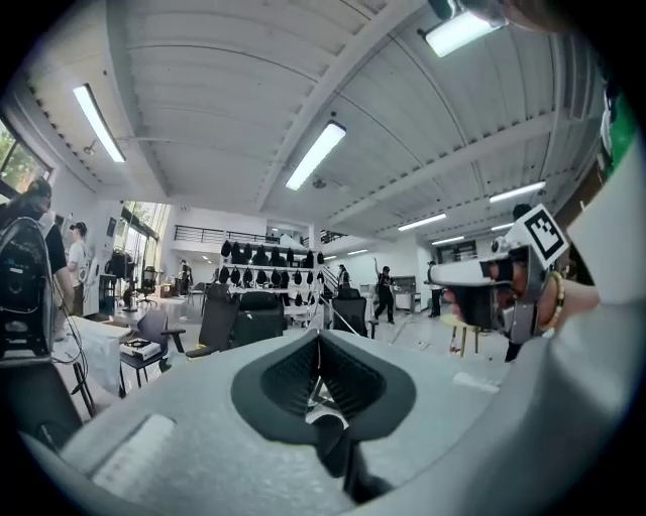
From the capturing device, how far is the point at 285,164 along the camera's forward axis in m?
1.861

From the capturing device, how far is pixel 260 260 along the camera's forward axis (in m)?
2.645

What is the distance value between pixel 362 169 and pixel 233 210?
2.696 metres

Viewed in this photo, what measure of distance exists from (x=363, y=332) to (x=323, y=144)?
242.4 centimetres

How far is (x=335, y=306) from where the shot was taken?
2.260 m

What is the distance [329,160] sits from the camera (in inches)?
81.62

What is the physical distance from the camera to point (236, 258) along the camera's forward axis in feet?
7.875

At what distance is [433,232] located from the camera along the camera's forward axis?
5.042m

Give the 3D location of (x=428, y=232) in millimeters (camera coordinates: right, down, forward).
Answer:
(4088, -876, 5005)

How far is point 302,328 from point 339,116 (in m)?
3.619

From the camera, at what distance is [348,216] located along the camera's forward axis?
11.862 feet

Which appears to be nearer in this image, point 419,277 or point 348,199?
point 348,199

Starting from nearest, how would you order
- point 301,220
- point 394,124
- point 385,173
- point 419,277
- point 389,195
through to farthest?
1. point 394,124
2. point 385,173
3. point 389,195
4. point 301,220
5. point 419,277

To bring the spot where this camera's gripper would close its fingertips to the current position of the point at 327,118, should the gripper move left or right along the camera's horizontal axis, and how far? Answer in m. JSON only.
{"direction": "right", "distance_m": 0.078}

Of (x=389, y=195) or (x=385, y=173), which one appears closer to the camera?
(x=385, y=173)

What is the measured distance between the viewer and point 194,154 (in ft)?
5.268

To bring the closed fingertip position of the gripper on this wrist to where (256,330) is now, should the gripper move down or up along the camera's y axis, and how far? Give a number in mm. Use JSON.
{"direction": "down", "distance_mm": 629}

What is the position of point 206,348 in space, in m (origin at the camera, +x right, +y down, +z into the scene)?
(-0.790, 0.649, 0.819)

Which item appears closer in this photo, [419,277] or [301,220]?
[301,220]

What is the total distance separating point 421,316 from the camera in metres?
3.995

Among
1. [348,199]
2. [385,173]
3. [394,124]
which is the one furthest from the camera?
[348,199]

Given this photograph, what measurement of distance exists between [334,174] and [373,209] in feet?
5.361

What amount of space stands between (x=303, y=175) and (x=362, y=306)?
2049 millimetres

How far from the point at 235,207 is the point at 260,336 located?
111.04 inches

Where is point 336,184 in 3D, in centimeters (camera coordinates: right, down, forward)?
(26.8, -113.3, 230.2)

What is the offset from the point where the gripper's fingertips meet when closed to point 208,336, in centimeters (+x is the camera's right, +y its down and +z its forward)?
(-105.1, 70.6, 103.3)

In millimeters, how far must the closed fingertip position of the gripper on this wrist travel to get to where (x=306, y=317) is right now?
3376
